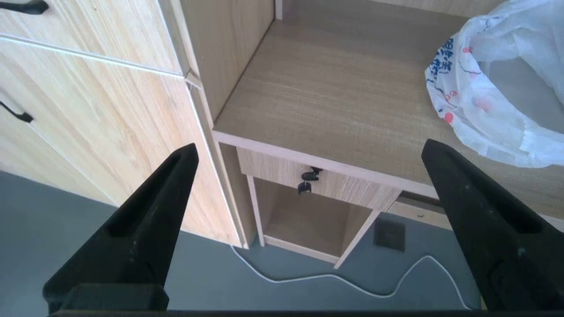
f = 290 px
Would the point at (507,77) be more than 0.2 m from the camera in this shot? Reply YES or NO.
YES.
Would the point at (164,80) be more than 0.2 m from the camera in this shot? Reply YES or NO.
YES.
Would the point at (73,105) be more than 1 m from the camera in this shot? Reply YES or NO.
NO.
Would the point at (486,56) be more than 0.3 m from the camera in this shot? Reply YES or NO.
YES.
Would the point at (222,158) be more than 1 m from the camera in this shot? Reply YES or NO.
NO.
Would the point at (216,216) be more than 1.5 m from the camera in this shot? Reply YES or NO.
NO.
